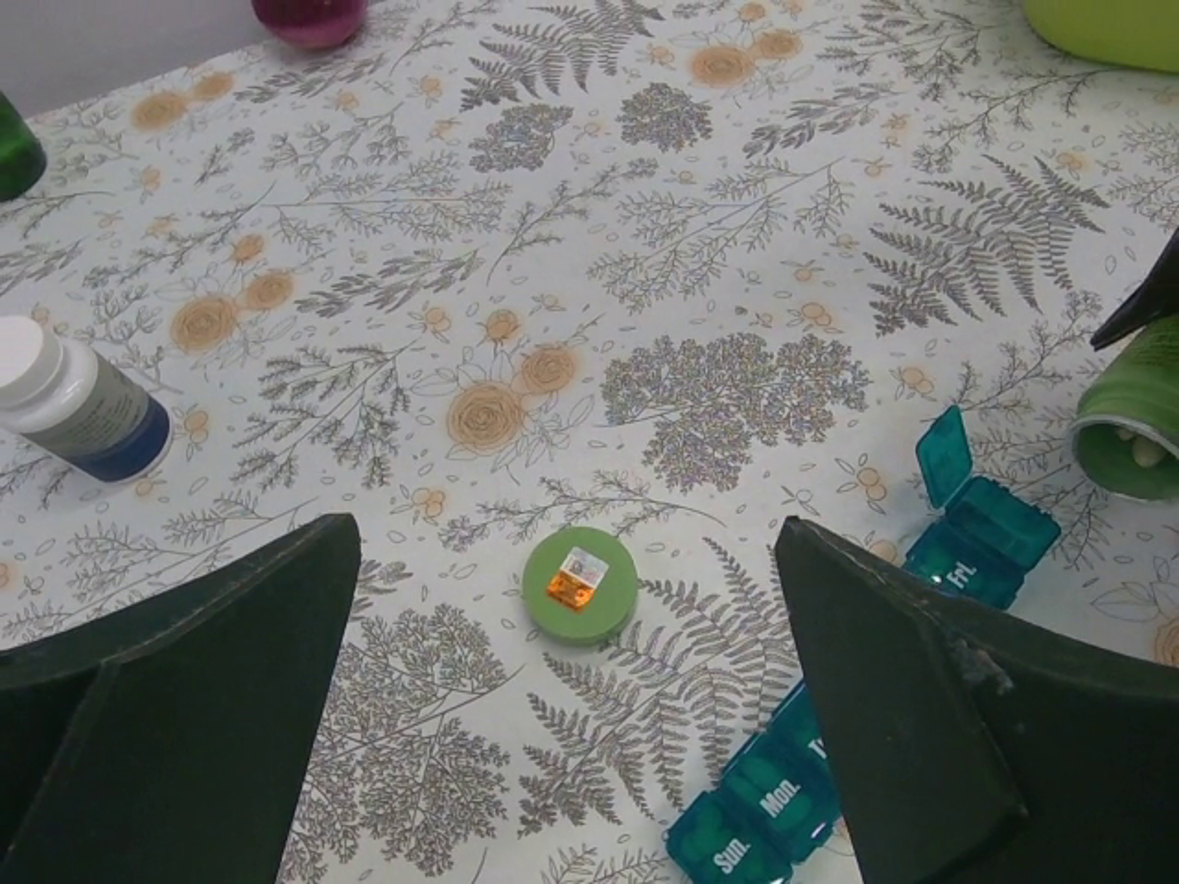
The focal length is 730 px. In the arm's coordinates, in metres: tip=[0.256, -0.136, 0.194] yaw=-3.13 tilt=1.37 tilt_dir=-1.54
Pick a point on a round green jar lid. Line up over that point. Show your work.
Round green jar lid: pixel (608, 612)
Going straight down, the gripper lands at: (599, 688)
Offset right in the picture ~ 0.004 m
Offset up in the picture ~ 0.028 m
Picture right, in the arm's axes = (cos(yaw), sin(yaw)) = (cos(-3.13), sin(-3.13)) = (-1.000, -0.012)
Picture up, in the arm's axes = (-sin(yaw), cos(yaw)) = (0.012, -1.000)
Move = offset right * picture right + offset up * picture up = 0.004 * (-1.000, -0.012) + 0.028 * (0.012, -1.000) = (-0.004, -0.028) m
Goal = tip + move = (0.256, -0.136) + (-0.004, -0.028) = (0.252, -0.164) m
Length of the move = sqrt((-0.004)**2 + (-0.028)**2) = 0.028 m
Lined up already (within 0.02 m)? 0.028 >= 0.02, so no
